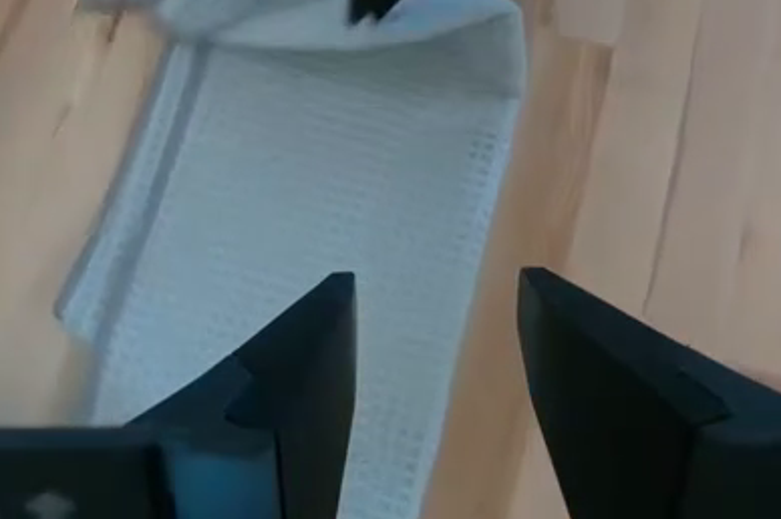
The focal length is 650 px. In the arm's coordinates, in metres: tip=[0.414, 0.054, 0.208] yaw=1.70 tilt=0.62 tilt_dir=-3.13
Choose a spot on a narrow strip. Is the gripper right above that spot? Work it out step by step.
Narrow strip: at (308, 161)
Going straight down, the gripper lands at: (361, 340)
Gap right in the image ≈ -0.026 m
Gap up in the image ≈ 0.086 m
Image right, in the arm's axes = (cos(yaw), sin(yaw)) = (cos(1.70), sin(1.70)) = (-0.129, 0.992)
Image up, in the arm's axes = (-sin(yaw), cos(yaw)) = (-0.992, -0.129)
Move = gap right · image right + gap up · image up = -0.026 · (-0.129, 0.992) + 0.086 · (-0.992, -0.129) = (-0.082, -0.037) m
New position = tip + move = (0.414, 0.054) + (-0.082, -0.037) = (0.332, 0.017) m
Distance to move = √((-0.082)² + (-0.037)²) = 0.090 m
Lined up (within 0.02 m)? 0.090 ≥ 0.02, so no
